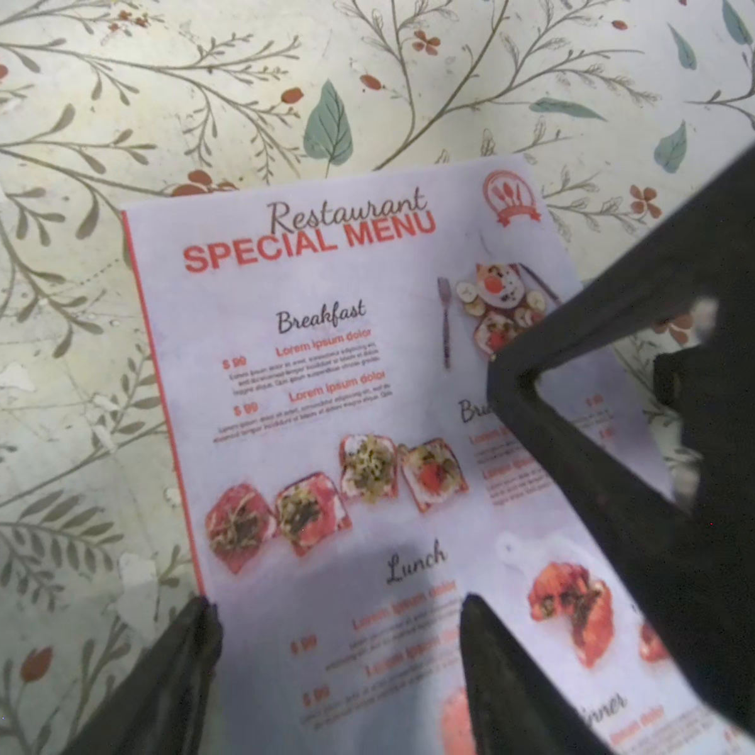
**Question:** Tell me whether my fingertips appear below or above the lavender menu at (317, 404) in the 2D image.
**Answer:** Below

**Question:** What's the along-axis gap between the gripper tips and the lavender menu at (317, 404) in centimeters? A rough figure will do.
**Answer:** 4 cm

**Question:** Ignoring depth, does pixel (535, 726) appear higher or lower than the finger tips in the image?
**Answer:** Lower

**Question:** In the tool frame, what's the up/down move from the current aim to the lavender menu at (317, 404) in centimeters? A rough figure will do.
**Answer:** Up 3 cm

